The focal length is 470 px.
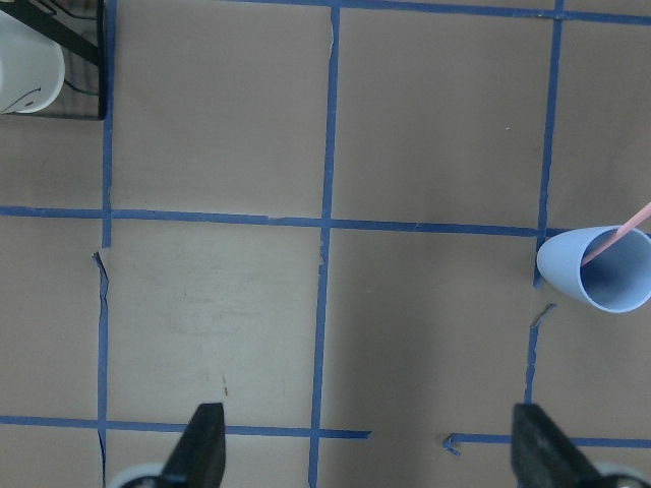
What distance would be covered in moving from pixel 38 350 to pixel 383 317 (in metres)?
0.388

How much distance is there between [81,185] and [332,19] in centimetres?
32.7

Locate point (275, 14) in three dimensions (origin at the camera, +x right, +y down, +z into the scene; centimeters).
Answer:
(-5.7, -24.9, 50.8)

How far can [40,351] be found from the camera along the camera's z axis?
0.526m

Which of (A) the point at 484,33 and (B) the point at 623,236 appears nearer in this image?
(B) the point at 623,236

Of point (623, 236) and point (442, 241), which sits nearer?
point (623, 236)

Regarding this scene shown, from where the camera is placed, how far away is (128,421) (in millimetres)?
532

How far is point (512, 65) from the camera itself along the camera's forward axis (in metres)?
0.515

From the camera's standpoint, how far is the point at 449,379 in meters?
0.535

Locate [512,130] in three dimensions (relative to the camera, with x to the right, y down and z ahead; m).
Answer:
(0.202, -0.127, 0.519)

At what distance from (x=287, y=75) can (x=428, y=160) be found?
0.180m

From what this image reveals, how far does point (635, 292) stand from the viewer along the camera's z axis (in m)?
0.443

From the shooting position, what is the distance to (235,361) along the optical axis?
530 mm

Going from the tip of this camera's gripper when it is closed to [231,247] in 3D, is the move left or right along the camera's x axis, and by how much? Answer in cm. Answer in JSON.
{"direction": "left", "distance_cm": 12.0}

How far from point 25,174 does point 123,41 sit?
7.09 inches

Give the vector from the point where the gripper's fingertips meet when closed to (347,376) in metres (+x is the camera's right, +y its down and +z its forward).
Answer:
(0.009, 0.091, 0.373)

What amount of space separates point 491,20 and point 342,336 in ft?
1.255

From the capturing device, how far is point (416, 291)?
0.529m

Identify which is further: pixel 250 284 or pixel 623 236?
pixel 250 284

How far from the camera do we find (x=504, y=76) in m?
0.516

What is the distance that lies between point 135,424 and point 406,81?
1.597 feet

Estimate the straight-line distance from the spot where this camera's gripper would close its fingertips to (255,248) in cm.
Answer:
37.9

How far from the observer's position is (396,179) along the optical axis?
52.1 cm

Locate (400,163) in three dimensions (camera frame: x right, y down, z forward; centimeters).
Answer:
(7.9, -9.1, 52.0)

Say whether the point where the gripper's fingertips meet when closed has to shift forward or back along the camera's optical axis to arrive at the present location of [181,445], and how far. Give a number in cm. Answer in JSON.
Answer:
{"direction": "back", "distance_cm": 4.1}
